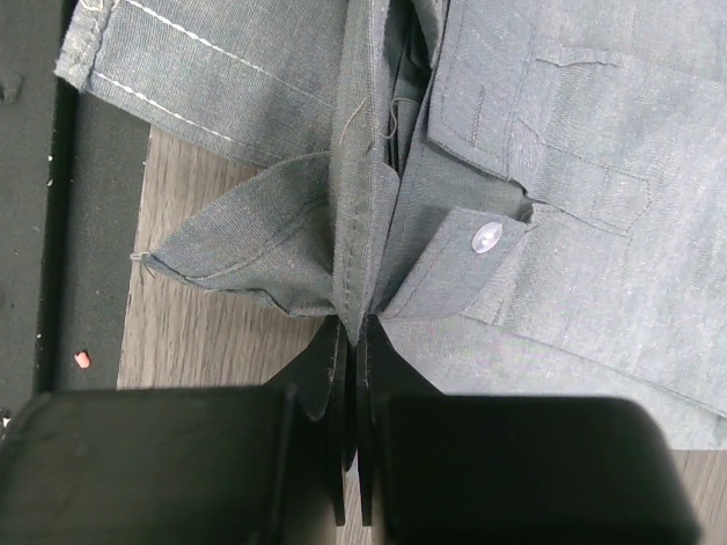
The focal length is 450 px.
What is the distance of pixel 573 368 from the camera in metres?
0.216

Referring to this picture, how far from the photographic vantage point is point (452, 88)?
0.158 meters

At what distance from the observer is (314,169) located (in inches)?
5.17

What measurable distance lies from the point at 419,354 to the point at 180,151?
0.123m

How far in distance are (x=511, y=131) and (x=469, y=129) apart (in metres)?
0.024

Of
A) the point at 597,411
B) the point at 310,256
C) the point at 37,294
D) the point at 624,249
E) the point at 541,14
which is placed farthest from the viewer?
the point at 624,249

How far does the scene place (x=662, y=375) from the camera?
23.8 centimetres

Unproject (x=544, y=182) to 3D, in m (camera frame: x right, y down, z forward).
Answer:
(0.079, -0.039, 0.196)

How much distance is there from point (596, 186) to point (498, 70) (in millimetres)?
72

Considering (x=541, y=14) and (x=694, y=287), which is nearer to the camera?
(x=541, y=14)

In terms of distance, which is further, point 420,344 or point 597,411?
point 420,344

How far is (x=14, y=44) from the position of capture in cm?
14.1

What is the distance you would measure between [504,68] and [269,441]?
176 mm

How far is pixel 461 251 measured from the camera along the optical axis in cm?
16.2

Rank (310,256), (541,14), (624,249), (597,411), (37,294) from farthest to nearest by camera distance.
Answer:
(624,249), (541,14), (37,294), (310,256), (597,411)

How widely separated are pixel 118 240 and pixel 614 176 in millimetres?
207

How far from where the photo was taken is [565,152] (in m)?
0.196

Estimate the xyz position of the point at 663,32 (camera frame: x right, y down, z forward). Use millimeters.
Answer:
(133, -106, 199)

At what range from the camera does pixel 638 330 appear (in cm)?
22.5

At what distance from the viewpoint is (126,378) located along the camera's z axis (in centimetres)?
16.8

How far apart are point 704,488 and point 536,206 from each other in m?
0.224

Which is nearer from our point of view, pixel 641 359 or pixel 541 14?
pixel 541 14

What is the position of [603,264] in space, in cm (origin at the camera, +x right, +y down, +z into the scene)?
(11.3, -0.4, 21.2)
